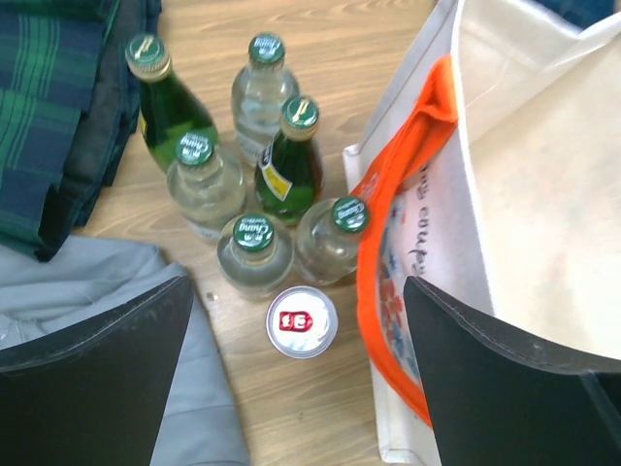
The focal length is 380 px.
Say how far the spot at 99,170 is from the spot at 86,288. Give it in m. Tell me briefly. Answer: Roughly 0.125 m.
From where this photo was taken, how far away is the spot at 405,98? Give it in m. Tell me briefly. Answer: Maybe 0.299 m.
How far is the spot at 176,391 from where the picture was taken? Give it in m. Tell me briefly. Answer: About 0.344 m.
How far is the spot at 354,410 from me, looking through this camera? Give it in m. Tell me briefly. Answer: 0.392 m.
Which one is closer up, the spot at 99,170 or the spot at 446,86? Tell me briefly. Answer: Closer: the spot at 446,86
